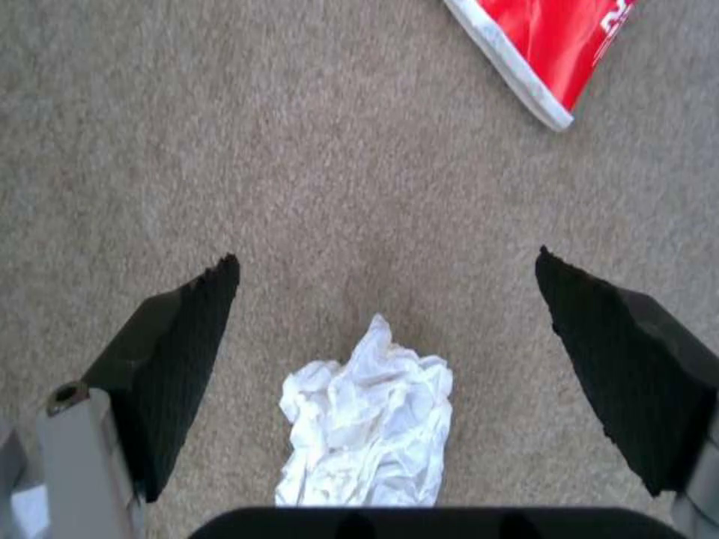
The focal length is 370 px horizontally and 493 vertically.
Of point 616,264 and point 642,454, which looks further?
point 616,264

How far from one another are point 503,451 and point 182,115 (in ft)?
0.697

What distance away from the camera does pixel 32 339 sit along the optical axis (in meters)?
0.179

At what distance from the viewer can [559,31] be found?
0.580 feet

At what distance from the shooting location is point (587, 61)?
177 millimetres

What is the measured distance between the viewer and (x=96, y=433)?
0.060 m

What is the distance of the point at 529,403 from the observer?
19.5cm

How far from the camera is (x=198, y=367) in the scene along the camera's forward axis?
9.3 cm

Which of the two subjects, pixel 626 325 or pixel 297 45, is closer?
pixel 626 325

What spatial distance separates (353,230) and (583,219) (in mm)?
125

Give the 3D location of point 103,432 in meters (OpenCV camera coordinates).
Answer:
(-0.043, 0.021, 0.061)

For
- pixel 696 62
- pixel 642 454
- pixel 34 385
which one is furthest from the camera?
pixel 696 62

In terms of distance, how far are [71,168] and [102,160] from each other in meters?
0.015

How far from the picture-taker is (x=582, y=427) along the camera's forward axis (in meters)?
0.197

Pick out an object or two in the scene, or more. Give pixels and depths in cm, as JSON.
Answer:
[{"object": "crumpled white tissue", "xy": [368, 419], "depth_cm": 16.9}]

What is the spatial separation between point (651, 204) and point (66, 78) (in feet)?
1.030

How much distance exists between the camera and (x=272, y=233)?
187 millimetres

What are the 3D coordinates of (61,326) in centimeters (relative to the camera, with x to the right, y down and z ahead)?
(-14.8, 2.2, 18.0)
